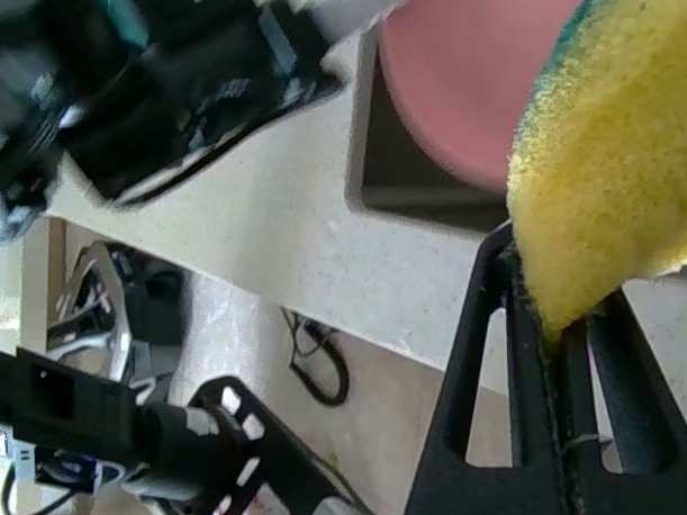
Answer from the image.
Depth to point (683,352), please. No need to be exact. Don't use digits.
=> thirty-seven centimetres
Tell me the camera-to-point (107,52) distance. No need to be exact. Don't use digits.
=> thirty-seven centimetres
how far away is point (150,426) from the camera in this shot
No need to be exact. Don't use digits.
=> sixty-six centimetres
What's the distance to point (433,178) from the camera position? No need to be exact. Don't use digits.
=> sixty-three centimetres
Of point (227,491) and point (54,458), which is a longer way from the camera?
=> point (227,491)
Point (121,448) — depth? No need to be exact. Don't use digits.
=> sixty-two centimetres
